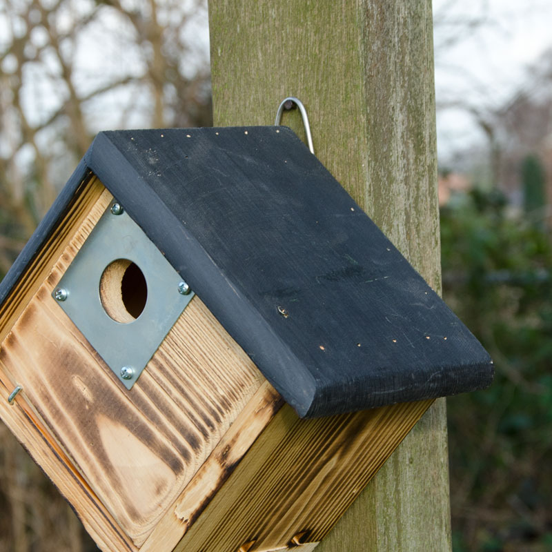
Quick check: width of the metal hole protector plate at x=88, y=299? A rough figure will do. Tell me briefly.
=> Roughly 6 cm.
distance from the metal hole protector plate at x=88, y=299 to the wooden nest box at x=210, y=350? A rough figure will do. Tell me briefly.
=> 9 cm
